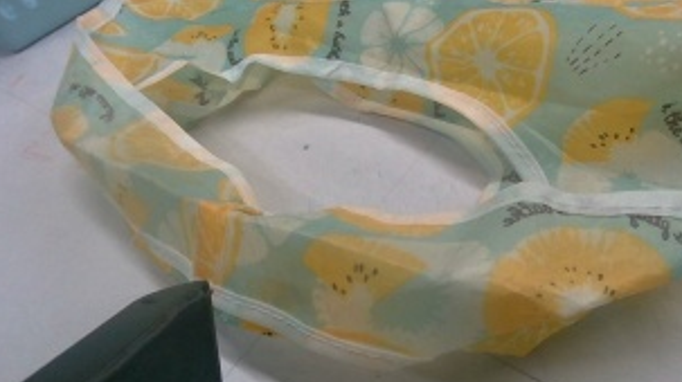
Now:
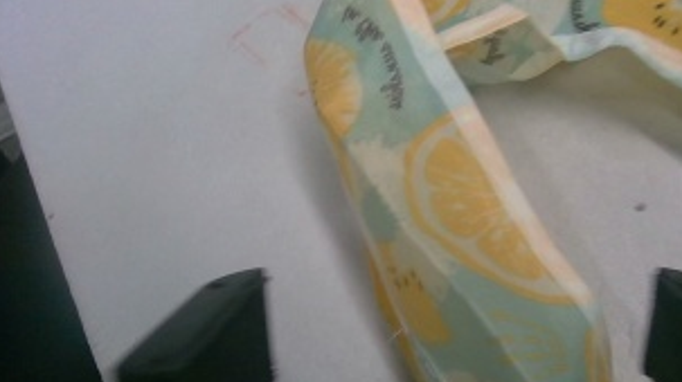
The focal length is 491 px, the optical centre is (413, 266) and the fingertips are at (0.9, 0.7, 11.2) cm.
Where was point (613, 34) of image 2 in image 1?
[249, 58]
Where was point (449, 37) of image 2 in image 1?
[142, 84]
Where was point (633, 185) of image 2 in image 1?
[301, 138]
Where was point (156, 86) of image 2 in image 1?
out of view
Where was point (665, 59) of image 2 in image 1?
[283, 62]
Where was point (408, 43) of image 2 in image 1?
[113, 91]
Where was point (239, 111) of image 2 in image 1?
[35, 190]
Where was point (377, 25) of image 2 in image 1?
[91, 88]
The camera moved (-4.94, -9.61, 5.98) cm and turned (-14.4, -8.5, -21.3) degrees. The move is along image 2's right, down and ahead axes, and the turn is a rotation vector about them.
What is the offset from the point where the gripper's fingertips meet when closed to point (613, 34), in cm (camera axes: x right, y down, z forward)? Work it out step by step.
In image 1: (249, 58)
Lens distortion: small
Without the rotation = (249, 58) rotated by (14.4, 8.5, 21.3) degrees = (427, -139)
Shift in x = 427 - 613 = -186 px
Pixels from centre = 427 - 413 = 14 px
Depth = (focal length * move right - pixels from centre * move ahead) / shift = (491 * (-4.94) - 14 * 5.98) / (-186) = (-2425.54 - 83.72) / (-186) = -2509.26 / (-186) = 13.5 cm
Right of the camera: about 5.6 cm
Down from the camera: about -6.5 cm
Offset = (right, down, depth) - fingertips = (5.6, -6.5, 13.5) - (0.9, 0.7, 11.2) = (4.7, -7.2, 2.3) cm
Between the fingers? no
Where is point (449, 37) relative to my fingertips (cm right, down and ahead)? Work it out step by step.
In image 1: (142, 84)
Lens distortion: small
Without the rotation = (142, 84) rotated by (14.4, 8.5, 21.3) degrees = (309, -141)
Shift in y = -141 - 37 = -178 px
Pixels from centre = -141 - 266 = -407 px
Depth = (focal length * move down - pixels from centre * move ahead) / shift = (491 * (-9.61) - (-407) * 5.98) / (-178) = (-4718.51 - (-2433.86)) / (-178) = -2284.65 / (-178) = 12.8 cm
Right of the camera = (x - centre x) * depth / focal length = (449 - 413) * 12.8 / 491 = 0.9 cm
Down from the camera = (y - centre y) * depth / focal length = (37 - 266) * 12.8 / 491 = -6.0 cm
Offset = (right, down, depth) - fingertips = (0.9, -6.0, 12.8) - (0.9, 0.7, 11.2) = (0.0, -6.7, 1.6) cm
Between the fingers? no
